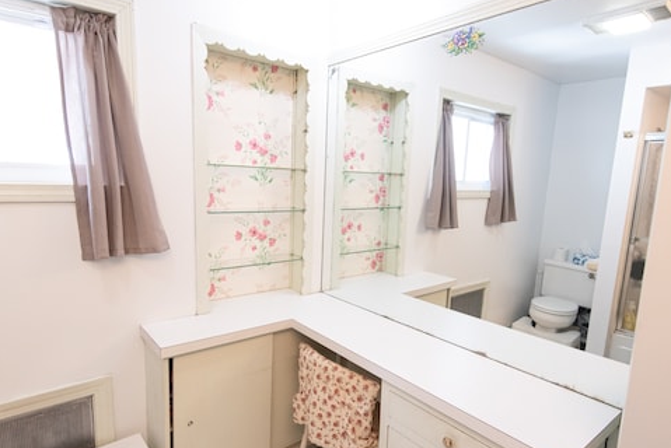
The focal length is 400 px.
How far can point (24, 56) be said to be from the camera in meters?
1.52

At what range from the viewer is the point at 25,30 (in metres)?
1.51

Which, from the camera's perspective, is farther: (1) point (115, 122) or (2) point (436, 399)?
(1) point (115, 122)

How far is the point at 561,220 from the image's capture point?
1380mm

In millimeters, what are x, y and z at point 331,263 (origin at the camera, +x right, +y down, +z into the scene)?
(-24, 234, 2290)

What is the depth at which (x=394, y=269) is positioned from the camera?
211cm

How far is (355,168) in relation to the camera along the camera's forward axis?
2276 millimetres

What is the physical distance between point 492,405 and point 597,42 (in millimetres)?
1182

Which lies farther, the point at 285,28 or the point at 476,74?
the point at 285,28

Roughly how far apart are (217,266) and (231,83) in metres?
0.91

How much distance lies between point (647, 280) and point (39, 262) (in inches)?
73.4

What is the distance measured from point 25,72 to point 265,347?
4.76ft

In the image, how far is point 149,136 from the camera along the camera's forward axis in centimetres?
170

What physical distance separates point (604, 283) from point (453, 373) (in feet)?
1.86

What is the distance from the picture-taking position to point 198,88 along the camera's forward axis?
5.87 feet

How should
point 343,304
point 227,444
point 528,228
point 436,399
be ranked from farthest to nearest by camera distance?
1. point 343,304
2. point 227,444
3. point 528,228
4. point 436,399

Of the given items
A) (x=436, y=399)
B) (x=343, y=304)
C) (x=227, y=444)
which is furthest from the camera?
(x=343, y=304)

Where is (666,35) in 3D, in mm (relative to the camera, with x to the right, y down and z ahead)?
(908, -514, 1133)

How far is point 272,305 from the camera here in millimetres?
2047

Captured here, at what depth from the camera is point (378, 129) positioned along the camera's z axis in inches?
86.0

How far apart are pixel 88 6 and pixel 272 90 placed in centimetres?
85

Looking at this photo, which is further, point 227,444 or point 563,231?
point 227,444

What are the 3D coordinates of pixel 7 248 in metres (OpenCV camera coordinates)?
(-1.18, 0.09, 1.43)
